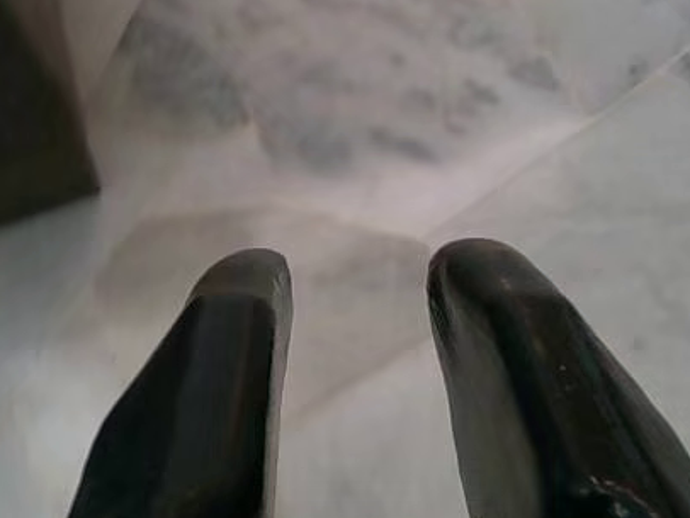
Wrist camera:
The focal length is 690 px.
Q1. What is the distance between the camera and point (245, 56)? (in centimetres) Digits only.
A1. 77.8

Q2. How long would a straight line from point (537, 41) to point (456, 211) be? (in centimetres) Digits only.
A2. 22.6

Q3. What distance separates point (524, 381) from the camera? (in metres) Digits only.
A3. 0.068

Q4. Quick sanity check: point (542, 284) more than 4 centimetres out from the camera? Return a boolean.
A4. true

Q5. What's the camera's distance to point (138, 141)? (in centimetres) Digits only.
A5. 76.6

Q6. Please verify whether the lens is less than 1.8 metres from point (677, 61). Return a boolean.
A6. true

